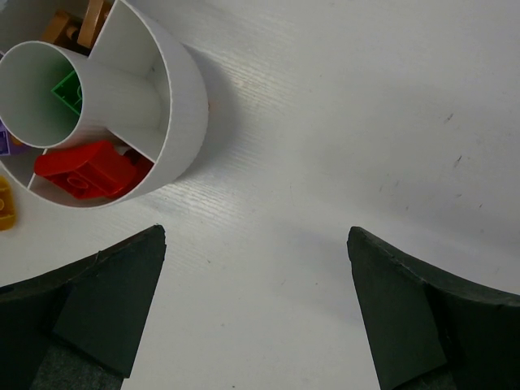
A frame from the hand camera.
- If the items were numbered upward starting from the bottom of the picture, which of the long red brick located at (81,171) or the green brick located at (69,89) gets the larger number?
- the green brick
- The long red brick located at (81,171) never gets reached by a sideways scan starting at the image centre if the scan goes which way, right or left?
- right
